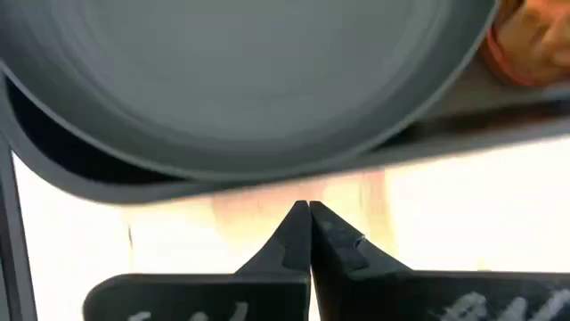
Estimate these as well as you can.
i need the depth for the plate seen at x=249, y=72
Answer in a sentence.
From where the picture was taken, the plate seen at x=249, y=72 is about 14.4 cm away.
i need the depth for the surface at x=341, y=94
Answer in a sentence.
From where the picture was taken, the surface at x=341, y=94 is about 14.3 cm away.
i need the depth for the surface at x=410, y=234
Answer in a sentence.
From where the picture was taken, the surface at x=410, y=234 is about 15.5 cm away.
